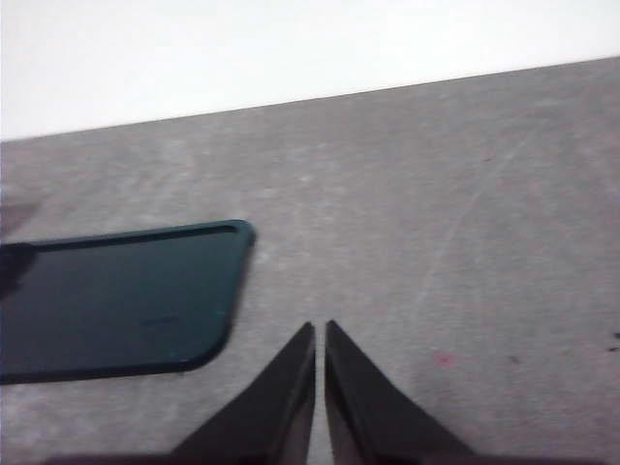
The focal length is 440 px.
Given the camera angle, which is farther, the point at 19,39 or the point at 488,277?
the point at 19,39

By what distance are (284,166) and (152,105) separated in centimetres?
32.1

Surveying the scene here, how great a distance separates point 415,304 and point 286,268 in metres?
0.105

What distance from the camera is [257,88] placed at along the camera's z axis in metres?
0.670

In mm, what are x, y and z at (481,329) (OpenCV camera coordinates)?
(98, 59, 262)

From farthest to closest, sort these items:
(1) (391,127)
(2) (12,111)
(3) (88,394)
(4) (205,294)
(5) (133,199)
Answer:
1. (2) (12,111)
2. (1) (391,127)
3. (5) (133,199)
4. (4) (205,294)
5. (3) (88,394)

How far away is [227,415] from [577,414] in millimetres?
202

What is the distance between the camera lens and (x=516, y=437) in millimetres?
206

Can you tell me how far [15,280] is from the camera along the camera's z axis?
1.247 feet

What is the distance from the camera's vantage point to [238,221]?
39.7cm

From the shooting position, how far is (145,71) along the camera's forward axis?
0.662 metres

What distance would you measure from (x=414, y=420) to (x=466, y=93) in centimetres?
60.1

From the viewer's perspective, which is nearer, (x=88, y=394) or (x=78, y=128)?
(x=88, y=394)

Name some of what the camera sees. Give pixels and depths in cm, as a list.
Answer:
- dark tray [116,301]: 33.3 cm

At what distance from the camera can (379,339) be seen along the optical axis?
0.878 ft

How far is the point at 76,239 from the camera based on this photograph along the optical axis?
1.360 feet

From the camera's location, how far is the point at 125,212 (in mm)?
459

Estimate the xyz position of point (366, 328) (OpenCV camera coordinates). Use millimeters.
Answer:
(31, 62, 276)
